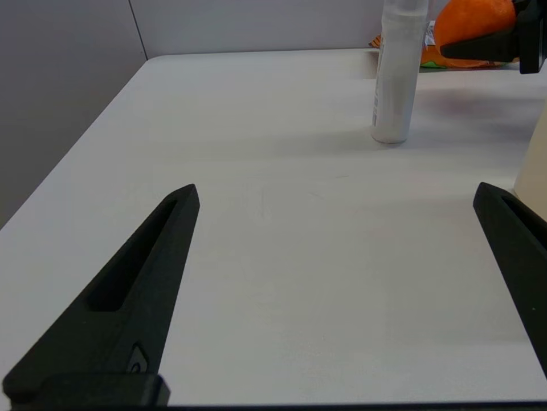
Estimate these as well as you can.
Query: What is the distance between the camera and the spot at (57, 92)?
a) 149 centimetres
b) 70 centimetres
Result: b
Query: What distance is the spot at (223, 286) from the camera at?
a) 55 centimetres
b) 13 centimetres
c) 27 centimetres
Result: c
Query: Between the spot at (213, 230) and the spot at (420, 102), what's the distance?
a) 20 centimetres
b) 34 centimetres
Result: b
Query: How far does the spot at (57, 92) sit from the spot at (92, 340)?
a) 75 centimetres
b) 41 centimetres
Result: a
Query: Please tell me the depth of the spot at (213, 230) as seen from the camera.
a) 22 centimetres
b) 48 centimetres
c) 15 centimetres
d) 32 centimetres
Result: d
Query: How far away from the viewer does the spot at (420, 102) sit?
a) 48 centimetres
b) 6 centimetres
c) 24 centimetres
d) 12 centimetres
Result: a
Query: So which is further, the spot at (92, 340) or the spot at (199, 190)?
a) the spot at (92, 340)
b) the spot at (199, 190)
Result: b
